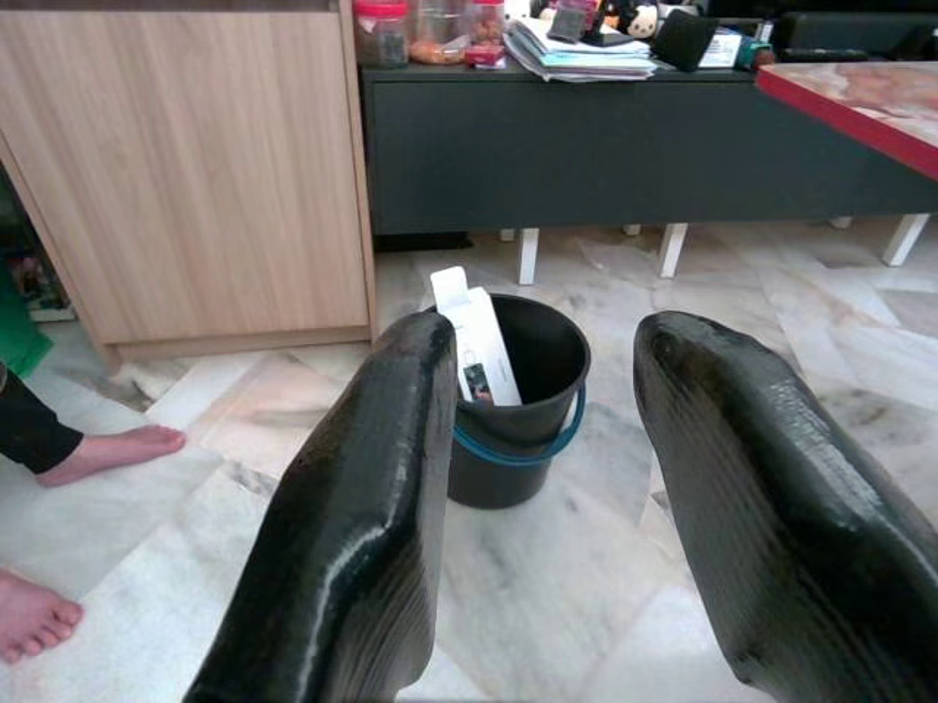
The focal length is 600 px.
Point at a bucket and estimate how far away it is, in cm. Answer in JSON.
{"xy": [506, 445], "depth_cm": 87.7}
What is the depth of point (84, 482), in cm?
102.7
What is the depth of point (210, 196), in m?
1.052
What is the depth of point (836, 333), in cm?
143.3
